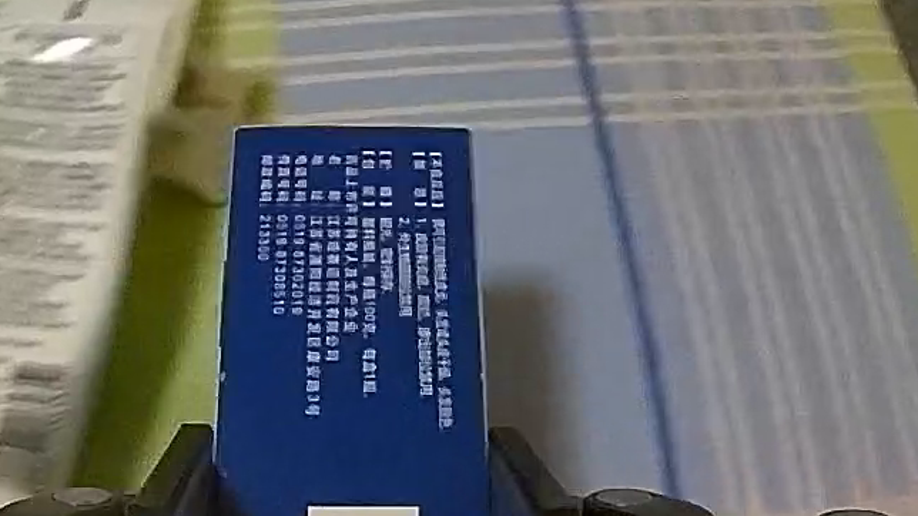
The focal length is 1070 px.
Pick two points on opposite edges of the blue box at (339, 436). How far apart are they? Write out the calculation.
Real size: about 3.4 cm
Endpoints: (217, 436), (485, 436)
Size in pixels = 485 - 217 = 268 px
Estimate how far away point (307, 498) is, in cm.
12.7
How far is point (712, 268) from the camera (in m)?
0.237
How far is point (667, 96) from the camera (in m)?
0.261
